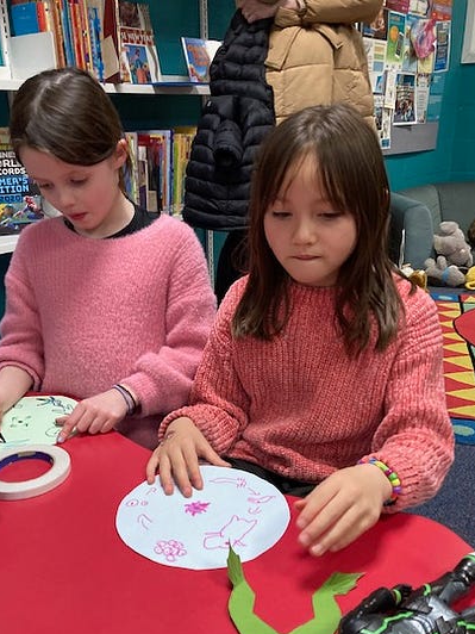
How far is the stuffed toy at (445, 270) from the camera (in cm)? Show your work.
Opposite edges: (425, 273), (465, 273)
Real size ≈ 23.2 cm
Size in pixels = 465 - 425 = 40 px
Focal length ≈ 650 px
Distance = focal length · real size / size in pixels = 650 · 23.2 / 40 = 377.0 cm
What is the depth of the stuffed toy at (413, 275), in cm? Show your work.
Opposite edges: (400, 269), (427, 284)
Real size ≈ 17.2 cm
Size in pixels = √((427 - 400)² + (284 - 269)²) = 31 px
Distance = focal length · real size / size in pixels = 650 · 17.2 / 31 = 360.6 cm
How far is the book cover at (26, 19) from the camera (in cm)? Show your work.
Opposite edges: (24, 2), (24, 35)
Real size ≈ 9.5 cm
Size in pixels = 35 - 2 = 33 px
Distance = focal length · real size / size in pixels = 650 · 9.5 / 33 = 187.1 cm
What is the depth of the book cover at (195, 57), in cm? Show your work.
Opposite edges: (192, 38), (202, 83)
Real size ≈ 17.9 cm
Size in pixels = √((202 - 192)² + (83 - 38)²) = 46 px
Distance = focal length · real size / size in pixels = 650 · 17.9 / 46 = 252.9 cm
